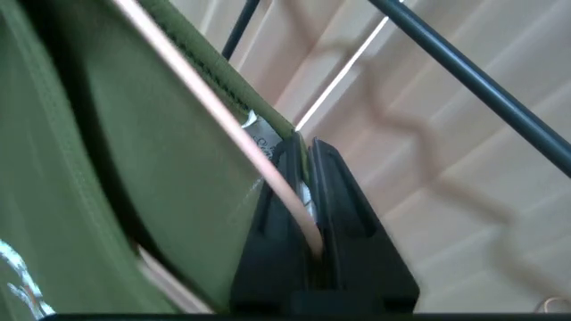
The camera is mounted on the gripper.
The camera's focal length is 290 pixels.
Need to know the nearer one: point <414, 101> or point <285, 111>.
Point <414, 101>.

Need to know the nearer one: point <368, 127> or point <487, 151>.
Point <487, 151>.

Does point <415, 125> fall at a range of less than 1000 mm from the camera?
Yes.

Measure how far point <368, 127> and point <487, 151> are from each other.
203 mm.

Along the viewing direction, how far away is point <533, 210>?
477 mm.

How far from the camera would you say point <536, 283> is?
515 mm.

Distance, point <414, 101> to point <415, 125>?
44 mm.

